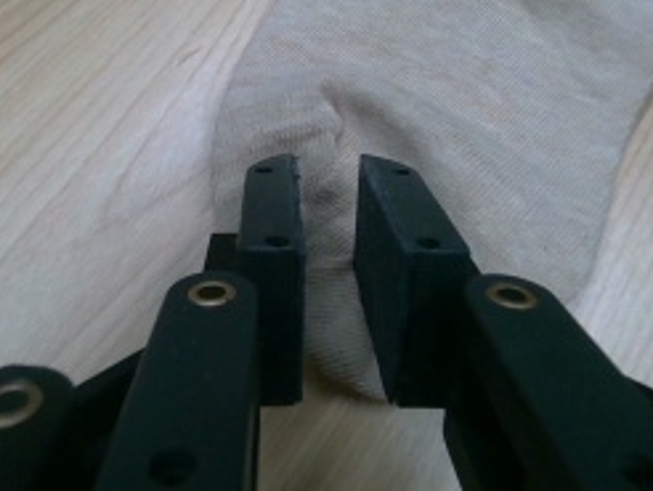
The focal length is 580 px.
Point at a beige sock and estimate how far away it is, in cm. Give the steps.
Location: (455, 51)
Edges: (258, 29), (618, 156)
Apparent size = sqrt((618 - 258)^2 + (156 - 29)^2) = 382 px
True size: about 8.4 cm
Distance from the camera = focal length * true size / apparent size = 580 * 8.4 / 382 = 12.8 cm
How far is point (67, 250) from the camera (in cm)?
11.3
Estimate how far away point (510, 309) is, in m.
0.07
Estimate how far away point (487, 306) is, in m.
0.07
